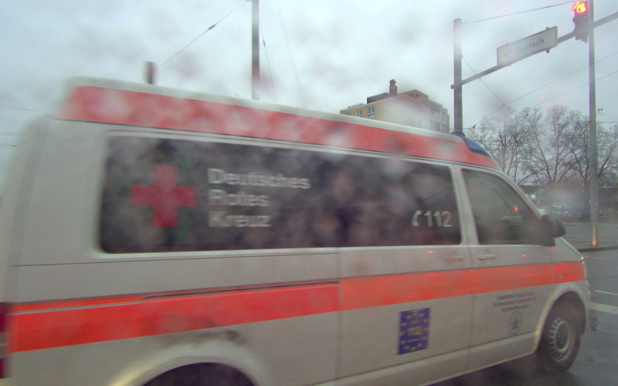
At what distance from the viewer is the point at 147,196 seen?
1481 millimetres

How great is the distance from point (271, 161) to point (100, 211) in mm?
876

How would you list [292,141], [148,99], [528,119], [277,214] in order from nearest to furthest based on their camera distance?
[148,99]
[277,214]
[292,141]
[528,119]

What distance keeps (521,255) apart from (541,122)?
9.07 meters

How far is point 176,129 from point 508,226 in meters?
2.73

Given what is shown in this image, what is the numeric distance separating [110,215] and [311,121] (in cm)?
123

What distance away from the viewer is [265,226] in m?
1.93

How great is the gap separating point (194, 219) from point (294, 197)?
625 millimetres

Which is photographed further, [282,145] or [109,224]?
[282,145]

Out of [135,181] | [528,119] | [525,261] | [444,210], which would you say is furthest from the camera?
[528,119]

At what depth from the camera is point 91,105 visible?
169 cm

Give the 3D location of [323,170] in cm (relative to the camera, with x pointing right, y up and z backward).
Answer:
(8, 13, -217)

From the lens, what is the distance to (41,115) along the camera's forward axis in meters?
1.58

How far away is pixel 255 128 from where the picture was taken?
81.2 inches

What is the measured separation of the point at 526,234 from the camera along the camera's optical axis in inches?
122

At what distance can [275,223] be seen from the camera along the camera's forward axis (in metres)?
2.01

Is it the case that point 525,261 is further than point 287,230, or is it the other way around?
point 525,261

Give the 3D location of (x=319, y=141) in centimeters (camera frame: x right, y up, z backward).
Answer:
(7, 31, -228)

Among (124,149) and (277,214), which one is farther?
(277,214)

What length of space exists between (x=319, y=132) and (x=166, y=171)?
989 millimetres

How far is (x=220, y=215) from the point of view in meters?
1.60

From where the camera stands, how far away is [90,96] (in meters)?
1.70

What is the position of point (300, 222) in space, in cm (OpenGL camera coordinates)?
(-5, -16, -211)
